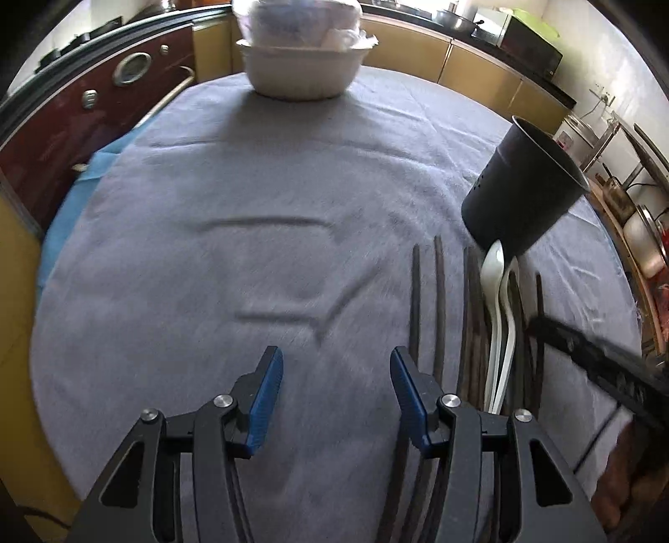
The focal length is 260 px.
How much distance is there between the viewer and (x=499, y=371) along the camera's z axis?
0.137 metres

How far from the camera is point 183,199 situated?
0.169 m

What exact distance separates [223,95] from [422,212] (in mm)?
318

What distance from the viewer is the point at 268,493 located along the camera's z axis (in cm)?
9.7

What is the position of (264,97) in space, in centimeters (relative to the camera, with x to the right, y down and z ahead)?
(-9.2, -25.2, 26.4)

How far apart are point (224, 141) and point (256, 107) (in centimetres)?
8.5

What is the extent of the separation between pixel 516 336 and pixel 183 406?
221 mm

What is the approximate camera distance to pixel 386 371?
13.4cm

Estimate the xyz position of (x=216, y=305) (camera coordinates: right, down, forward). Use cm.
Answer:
(-6.8, 1.0, 13.8)

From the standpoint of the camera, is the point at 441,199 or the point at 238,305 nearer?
the point at 238,305

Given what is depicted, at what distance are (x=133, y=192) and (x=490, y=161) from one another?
0.989ft

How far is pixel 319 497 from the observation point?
9.9cm

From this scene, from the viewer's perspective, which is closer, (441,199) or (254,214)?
(254,214)

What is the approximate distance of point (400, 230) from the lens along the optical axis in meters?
0.180

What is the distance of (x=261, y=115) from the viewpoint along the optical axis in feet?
0.779

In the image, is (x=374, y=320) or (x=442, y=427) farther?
(x=374, y=320)

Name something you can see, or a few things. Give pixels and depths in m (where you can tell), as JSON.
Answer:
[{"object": "white covered bowl", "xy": [301, 59]}, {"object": "black chopsticks", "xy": [415, 300], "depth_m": 0.156}]

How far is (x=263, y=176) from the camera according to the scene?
189 millimetres
